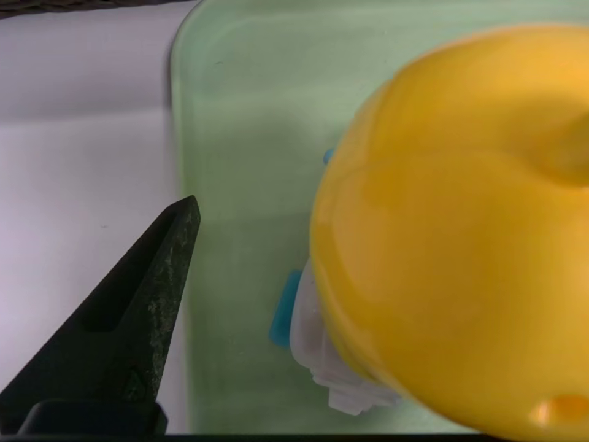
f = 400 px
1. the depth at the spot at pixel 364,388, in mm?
Around 109 mm.
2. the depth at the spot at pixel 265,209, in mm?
Around 148 mm.
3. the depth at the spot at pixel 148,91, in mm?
Around 162 mm.
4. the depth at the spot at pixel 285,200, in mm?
Around 149 mm.
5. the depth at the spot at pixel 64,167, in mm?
Around 155 mm.
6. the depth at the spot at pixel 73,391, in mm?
Around 65 mm.
